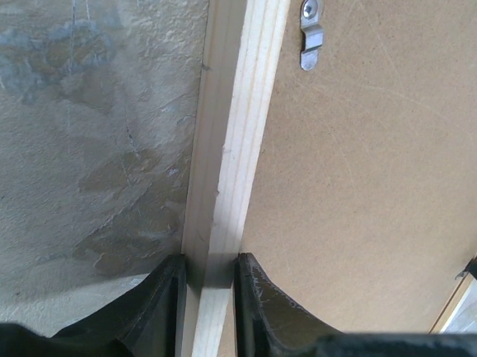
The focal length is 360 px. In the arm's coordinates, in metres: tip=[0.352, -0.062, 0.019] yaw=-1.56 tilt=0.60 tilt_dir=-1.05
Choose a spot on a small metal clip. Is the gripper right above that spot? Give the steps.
Small metal clip: pixel (313, 26)
Going straight down, the gripper lands at: (211, 260)
Offset right in the image ~ 0.046 m
Offset up in the image ~ 0.087 m
Image right, in the arm's axes = (cos(yaw), sin(yaw)) = (cos(-1.56), sin(-1.56)) = (0.011, -1.000)
Image up, in the arm's axes = (-sin(yaw), cos(yaw)) = (1.000, 0.011)
Move = offset right * image right + offset up * image up = 0.046 * (0.011, -1.000) + 0.087 * (1.000, 0.011) = (0.088, -0.045) m
Target = tip + move = (0.352, -0.062) + (0.088, -0.045) = (0.440, -0.107) m
Length of the move = sqrt(0.088**2 + (-0.045)**2) = 0.099 m
Lined up (within 0.02 m)? 0.099 >= 0.02, so no
